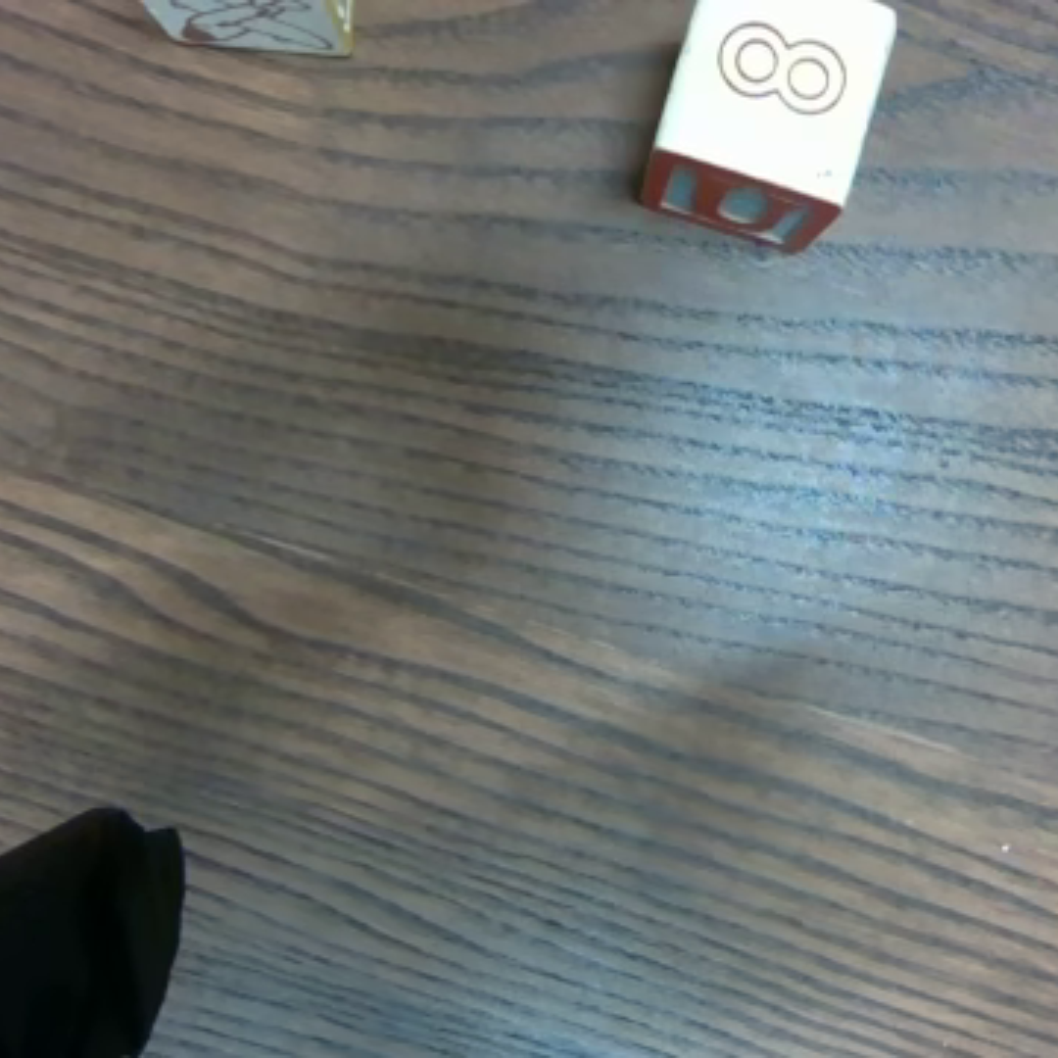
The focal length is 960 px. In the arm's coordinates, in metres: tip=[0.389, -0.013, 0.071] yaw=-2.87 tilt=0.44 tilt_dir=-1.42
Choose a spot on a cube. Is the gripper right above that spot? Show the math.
Cube: pixel (780, 69)
Spot straight below the gripper: (586, 712)
Error right in the picture ~ 0.027 m
Error up in the picture ~ 0.100 m
Picture right, in the arm's axes = (cos(yaw), sin(yaw)) = (cos(-2.87), sin(-2.87)) = (-0.963, -0.268)
Picture up, in the arm's axes = (-sin(yaw), cos(yaw)) = (0.268, -0.963)
Move = error right * picture right + error up * picture up = 0.027 * (-0.963, -0.268) + 0.100 * (0.268, -0.963) = (0.001, -0.104) m
Target = tip + move = (0.389, -0.013) + (0.001, -0.104) = (0.390, -0.117) m
Length of the move = sqrt(0.001**2 + (-0.104)**2) = 0.104 m
Lined up (within 0.02 m)? 0.104 >= 0.02, so no
